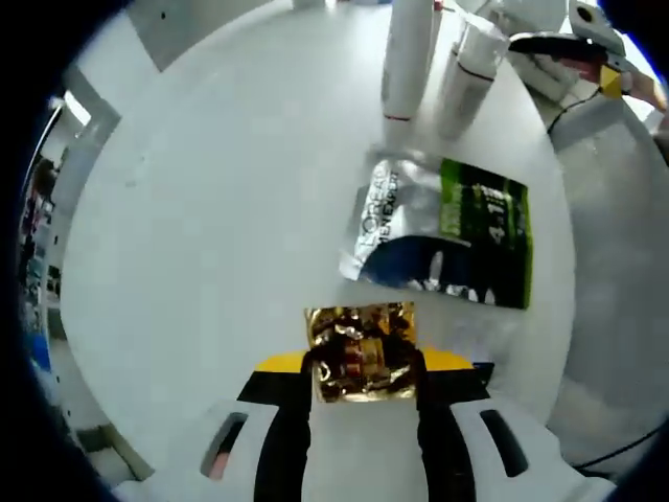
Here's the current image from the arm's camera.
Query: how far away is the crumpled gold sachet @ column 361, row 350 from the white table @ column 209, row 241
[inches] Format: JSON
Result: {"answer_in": 6.0}
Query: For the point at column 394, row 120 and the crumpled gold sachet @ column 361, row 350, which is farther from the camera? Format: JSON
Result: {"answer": "point at column 394, row 120"}
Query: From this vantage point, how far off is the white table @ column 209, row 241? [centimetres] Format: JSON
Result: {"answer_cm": 16.2}
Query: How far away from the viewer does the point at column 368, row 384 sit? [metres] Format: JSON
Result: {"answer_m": 0.113}
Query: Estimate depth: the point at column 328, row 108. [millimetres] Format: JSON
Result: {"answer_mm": 190}
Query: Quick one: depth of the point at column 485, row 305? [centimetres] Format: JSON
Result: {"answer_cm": 14.1}
